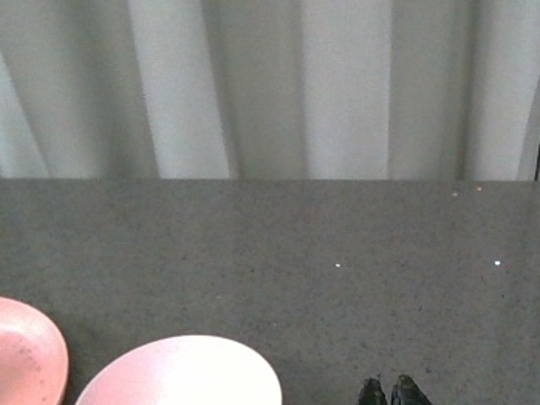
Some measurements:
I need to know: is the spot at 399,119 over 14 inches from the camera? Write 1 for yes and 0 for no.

1

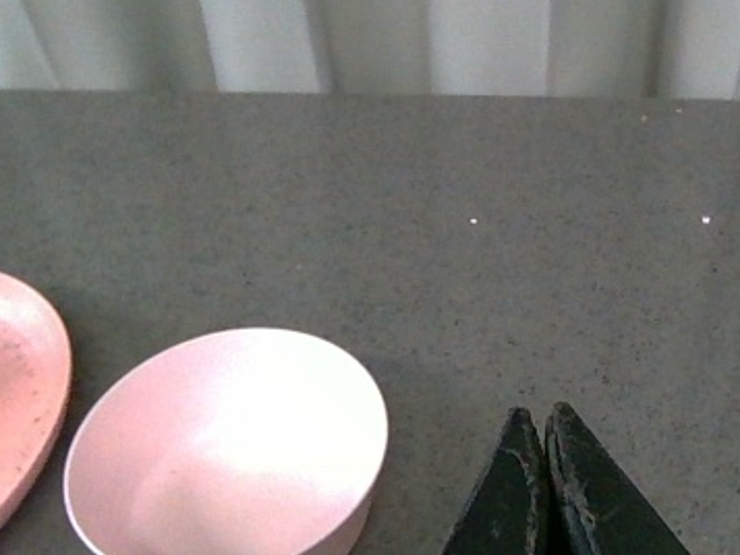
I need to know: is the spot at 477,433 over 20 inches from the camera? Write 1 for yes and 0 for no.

0

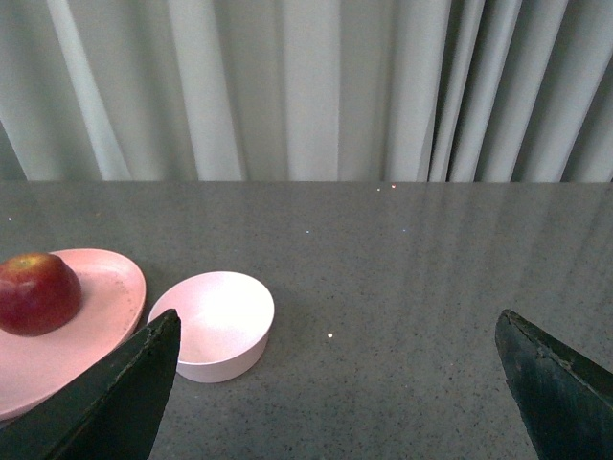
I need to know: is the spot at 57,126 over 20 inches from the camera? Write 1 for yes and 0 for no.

1

